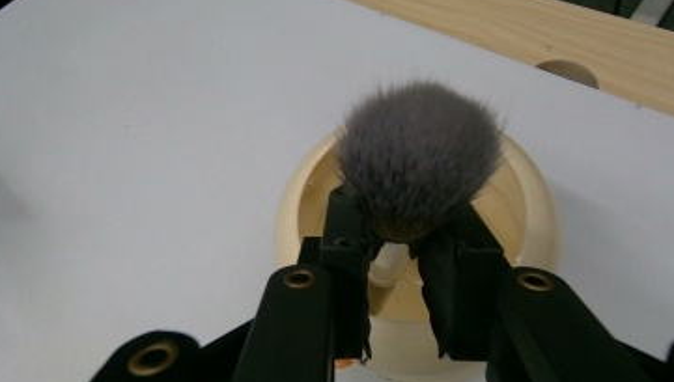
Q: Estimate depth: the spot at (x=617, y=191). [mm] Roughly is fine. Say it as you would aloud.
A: Two hundred twenty-two millimetres.
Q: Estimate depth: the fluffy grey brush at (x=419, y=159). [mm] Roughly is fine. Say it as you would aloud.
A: Seventy-four millimetres.
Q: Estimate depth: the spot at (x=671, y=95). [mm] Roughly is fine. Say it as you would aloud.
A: Two hundred sixty-five millimetres.
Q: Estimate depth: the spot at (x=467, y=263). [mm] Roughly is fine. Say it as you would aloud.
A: Seventy-two millimetres.
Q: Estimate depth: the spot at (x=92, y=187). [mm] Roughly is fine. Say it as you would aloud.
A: Three hundred fourteen millimetres.
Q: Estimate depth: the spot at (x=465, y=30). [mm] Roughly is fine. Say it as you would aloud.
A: Three hundred thirty-two millimetres.
